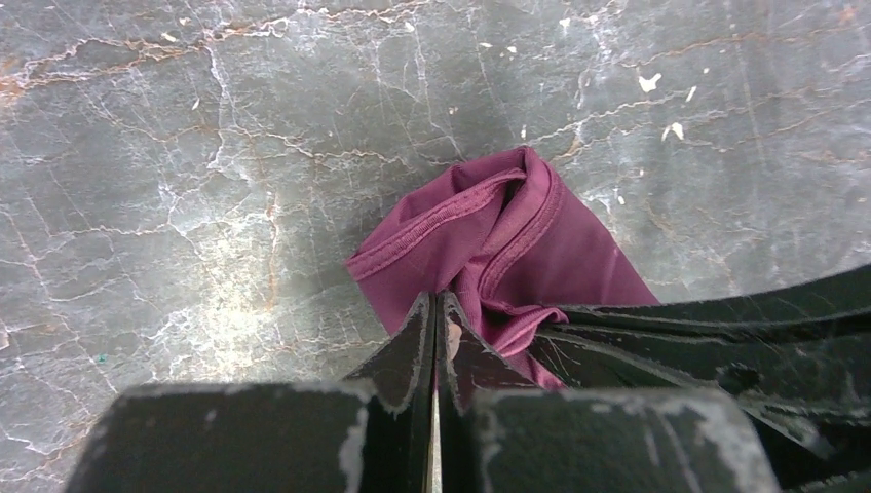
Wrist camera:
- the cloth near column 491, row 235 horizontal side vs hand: right
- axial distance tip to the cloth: 0.7 inches
